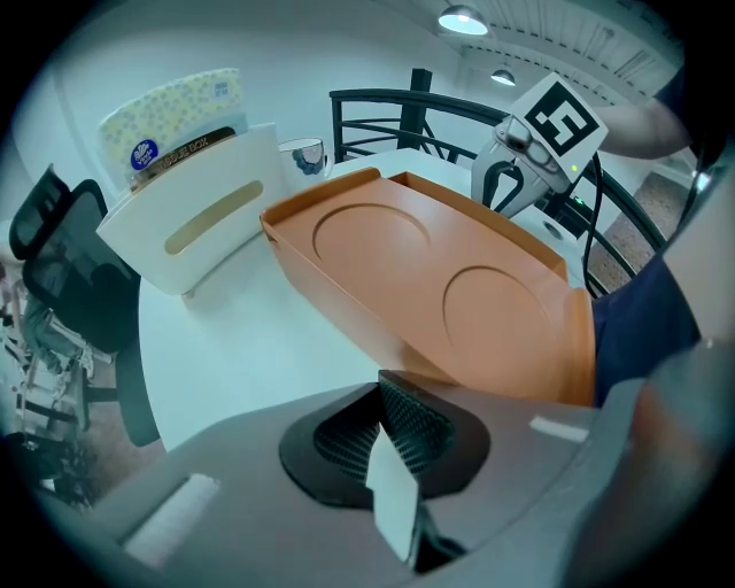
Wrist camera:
Query: At what distance from the camera does the spot at (371, 286) appear?
Result: Around 10.2 centimetres.
Query: Please tell me the depth of the spot at (354, 432) as seen from the camera.
Result: Roughly 7.1 centimetres.
Query: the depth at the spot at (391, 253)?
Result: Approximately 11.6 centimetres.
Query: Which has more distance from the camera: the spot at (240, 233) or the spot at (469, 361)?
Result: The spot at (240, 233), by depth.
Query: Estimate the distance from the camera to the spot at (440, 191).
Result: 15.7 centimetres from the camera.
